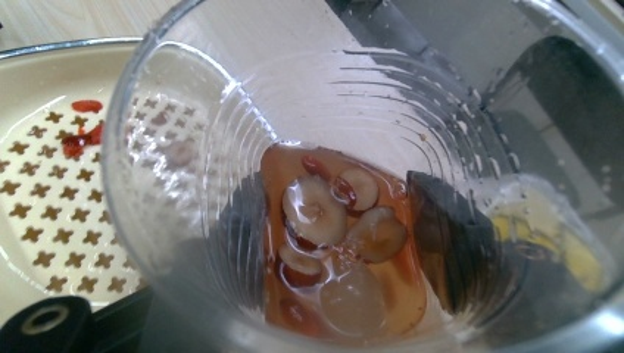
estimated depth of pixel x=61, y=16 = 32.9 cm
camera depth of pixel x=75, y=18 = 33.4 cm
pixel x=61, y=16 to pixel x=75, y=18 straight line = 1.2 cm
